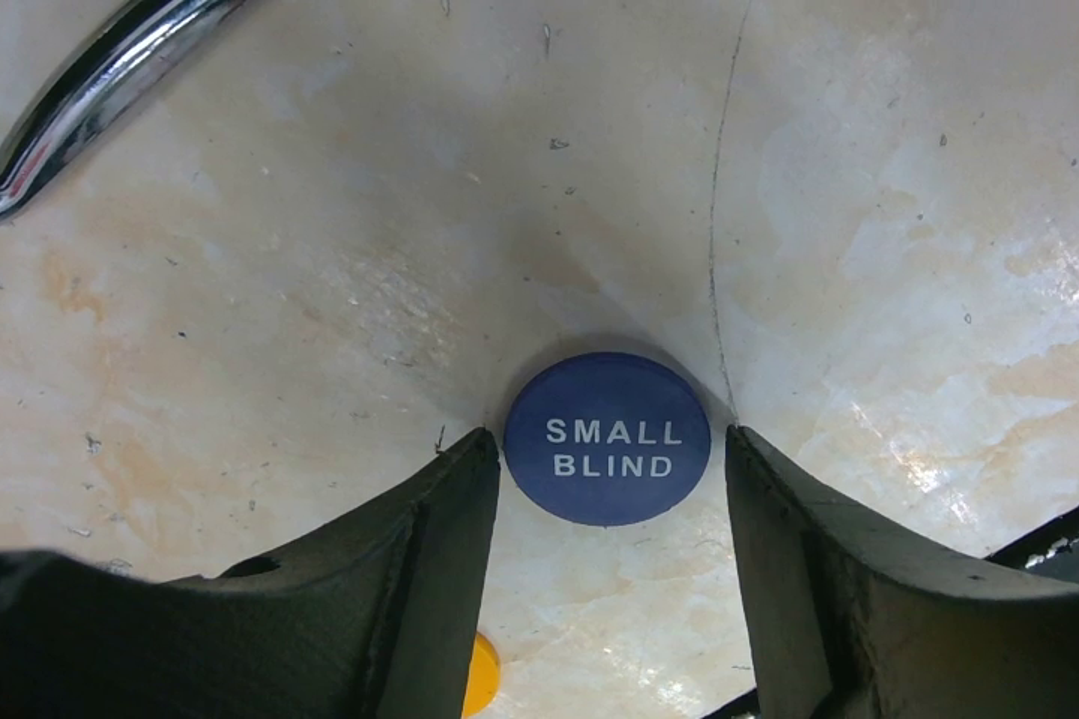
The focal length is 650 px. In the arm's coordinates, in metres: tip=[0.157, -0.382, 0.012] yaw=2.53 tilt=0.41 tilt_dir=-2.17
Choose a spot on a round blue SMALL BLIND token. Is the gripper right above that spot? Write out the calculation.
Round blue SMALL BLIND token: at (606, 441)
Going straight down, the gripper lands at: (609, 443)
Error right in the picture ≈ -0.001 m
Error up in the picture ≈ 0.005 m
Picture right, in the arm's axes = (cos(yaw), sin(yaw)) = (cos(2.53), sin(2.53)) = (-0.819, 0.574)
Picture up, in the arm's axes = (-sin(yaw), cos(yaw)) = (-0.574, -0.819)
Move = error right · picture right + error up · picture up = -0.001 · (-0.819, 0.574) + 0.005 · (-0.574, -0.819) = (-0.002, -0.005) m
Goal = tip + move = (0.157, -0.382) + (-0.002, -0.005) = (0.155, -0.387) m
Distance to move = √((-0.002)² + (-0.005)²) = 0.005 m
Lined up (within 0.02 m)? 0.005 < 0.02, so yes
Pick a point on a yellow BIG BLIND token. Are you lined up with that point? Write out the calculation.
Yellow BIG BLIND token: at (486, 673)
Going straight down, the gripper lands at: (609, 443)
Error right in the picture ≈ -0.037 m
Error up in the picture ≈ -0.083 m
Picture right, in the arm's axes = (cos(yaw), sin(yaw)) = (cos(2.53), sin(2.53)) = (-0.819, 0.574)
Picture up, in the arm's axes = (-sin(yaw), cos(yaw)) = (-0.574, -0.819)
Move = error right · picture right + error up · picture up = -0.037 · (-0.819, 0.574) + (-0.083) · (-0.574, -0.819) = (0.078, 0.047) m
Goal = tip + move = (0.157, -0.382) + (0.078, 0.047) = (0.235, -0.335) m
Distance to move = √(0.078² + 0.047²) = 0.091 m
Lined up (within 0.02 m)? 0.091 ≥ 0.02, so no
